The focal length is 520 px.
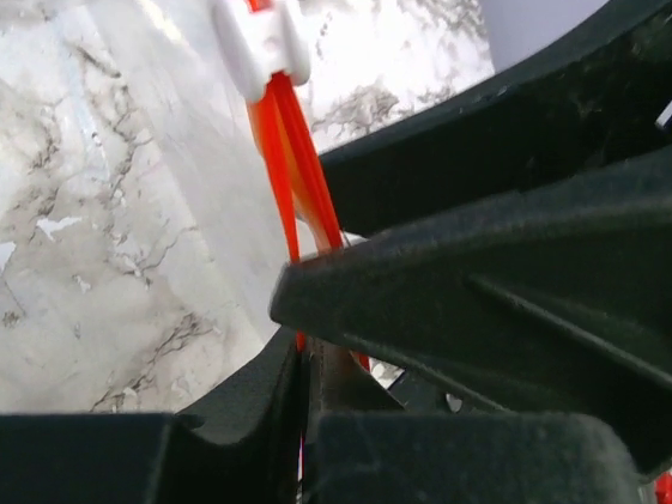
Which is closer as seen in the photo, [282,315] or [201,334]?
[282,315]

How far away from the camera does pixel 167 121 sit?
0.838 feet

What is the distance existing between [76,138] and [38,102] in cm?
1.9

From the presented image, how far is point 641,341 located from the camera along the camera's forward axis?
0.088 metres

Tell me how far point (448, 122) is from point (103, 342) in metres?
0.169

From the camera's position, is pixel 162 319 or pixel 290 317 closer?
pixel 290 317

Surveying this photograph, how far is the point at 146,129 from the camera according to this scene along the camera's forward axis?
24.5cm

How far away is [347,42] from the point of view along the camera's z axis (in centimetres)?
40.0

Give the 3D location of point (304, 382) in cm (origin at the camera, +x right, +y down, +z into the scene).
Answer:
(-0.6, 2.5, 9.9)

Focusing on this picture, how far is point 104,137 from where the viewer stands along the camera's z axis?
0.746 ft

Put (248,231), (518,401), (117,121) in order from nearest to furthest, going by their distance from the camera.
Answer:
(518,401)
(117,121)
(248,231)

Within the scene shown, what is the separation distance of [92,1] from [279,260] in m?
0.159

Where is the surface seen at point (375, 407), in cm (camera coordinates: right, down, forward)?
(0.6, 2.4, 8.0)

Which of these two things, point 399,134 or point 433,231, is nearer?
point 433,231

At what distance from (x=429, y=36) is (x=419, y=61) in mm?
45

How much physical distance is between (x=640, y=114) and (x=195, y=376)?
211 mm

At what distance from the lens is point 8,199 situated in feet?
0.632

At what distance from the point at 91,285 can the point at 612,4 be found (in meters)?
0.204

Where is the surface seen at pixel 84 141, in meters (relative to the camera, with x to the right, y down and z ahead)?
(-0.107, -0.047, 0.219)

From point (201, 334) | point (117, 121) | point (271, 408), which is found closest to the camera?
point (271, 408)

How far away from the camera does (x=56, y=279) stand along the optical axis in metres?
0.203

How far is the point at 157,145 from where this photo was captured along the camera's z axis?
24.9 cm

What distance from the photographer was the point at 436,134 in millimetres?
124
